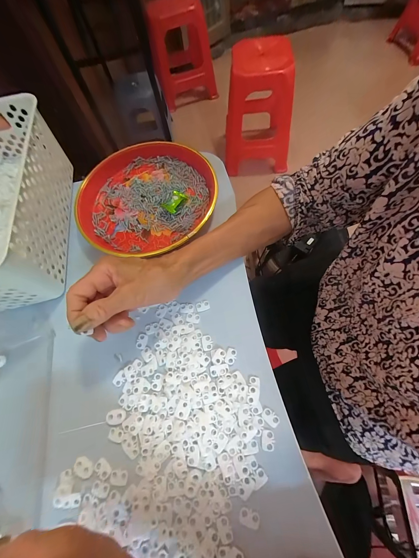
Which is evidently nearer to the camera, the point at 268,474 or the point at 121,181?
the point at 268,474

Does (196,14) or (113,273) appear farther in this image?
(196,14)

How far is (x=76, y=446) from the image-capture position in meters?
0.25

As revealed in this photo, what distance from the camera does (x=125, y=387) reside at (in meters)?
0.27

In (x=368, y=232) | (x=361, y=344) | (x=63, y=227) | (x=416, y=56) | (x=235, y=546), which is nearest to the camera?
(x=235, y=546)

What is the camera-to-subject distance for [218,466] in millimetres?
229

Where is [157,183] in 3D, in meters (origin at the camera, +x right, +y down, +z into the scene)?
(-0.088, -0.163, 0.389)

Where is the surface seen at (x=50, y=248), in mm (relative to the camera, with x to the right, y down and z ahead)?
(-219, -43, 313)

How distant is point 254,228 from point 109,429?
292 mm

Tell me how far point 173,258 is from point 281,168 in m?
1.42

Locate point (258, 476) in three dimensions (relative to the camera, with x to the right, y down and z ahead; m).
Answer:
(0.047, 0.193, 0.221)

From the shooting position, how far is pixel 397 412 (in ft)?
0.86

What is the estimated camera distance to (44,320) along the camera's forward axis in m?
0.32

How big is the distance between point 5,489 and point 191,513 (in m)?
0.20

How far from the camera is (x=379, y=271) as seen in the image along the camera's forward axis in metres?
0.26

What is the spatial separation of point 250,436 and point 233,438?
0.02 m

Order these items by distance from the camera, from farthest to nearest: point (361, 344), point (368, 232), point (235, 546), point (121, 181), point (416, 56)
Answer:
point (416, 56) → point (121, 181) → point (361, 344) → point (368, 232) → point (235, 546)

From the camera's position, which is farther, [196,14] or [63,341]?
[196,14]

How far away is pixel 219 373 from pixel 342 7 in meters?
2.93

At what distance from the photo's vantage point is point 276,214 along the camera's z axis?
30.4cm

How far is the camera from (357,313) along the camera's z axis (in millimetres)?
320

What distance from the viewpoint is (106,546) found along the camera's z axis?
15.5 cm

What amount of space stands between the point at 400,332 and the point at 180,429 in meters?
0.26
